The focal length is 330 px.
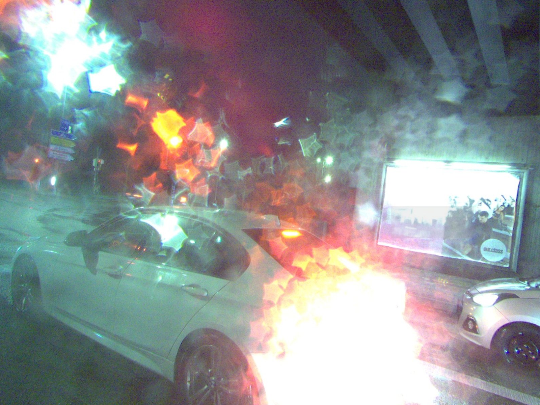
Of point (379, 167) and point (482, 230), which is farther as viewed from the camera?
point (379, 167)

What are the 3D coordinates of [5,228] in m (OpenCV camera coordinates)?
(-7.18, 0.70, 9.36)

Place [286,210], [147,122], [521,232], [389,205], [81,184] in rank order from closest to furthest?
1. [521,232]
2. [389,205]
3. [286,210]
4. [81,184]
5. [147,122]

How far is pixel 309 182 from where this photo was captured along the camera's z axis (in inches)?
1422

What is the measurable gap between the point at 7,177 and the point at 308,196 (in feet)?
142

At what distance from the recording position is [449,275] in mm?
9427

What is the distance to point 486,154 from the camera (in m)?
9.33

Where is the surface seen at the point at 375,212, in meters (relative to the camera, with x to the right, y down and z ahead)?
(3.50, 0.32, 10.88)

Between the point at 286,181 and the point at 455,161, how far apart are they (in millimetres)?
60502

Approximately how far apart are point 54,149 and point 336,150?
25.8 meters

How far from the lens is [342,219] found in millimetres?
13982

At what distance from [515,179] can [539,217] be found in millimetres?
1128

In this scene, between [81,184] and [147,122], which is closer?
[81,184]

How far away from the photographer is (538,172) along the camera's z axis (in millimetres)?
8698

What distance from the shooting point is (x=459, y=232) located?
9471mm

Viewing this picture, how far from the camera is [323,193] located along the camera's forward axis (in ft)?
57.4

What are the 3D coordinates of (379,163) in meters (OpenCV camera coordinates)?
(3.64, -1.25, 10.91)

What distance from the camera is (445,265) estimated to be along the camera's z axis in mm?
9671

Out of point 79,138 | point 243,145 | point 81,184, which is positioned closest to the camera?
point 79,138

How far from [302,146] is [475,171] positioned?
30.4 meters

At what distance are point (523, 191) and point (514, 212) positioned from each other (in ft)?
1.84

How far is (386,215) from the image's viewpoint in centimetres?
1058

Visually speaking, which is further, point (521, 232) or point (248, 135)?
point (248, 135)
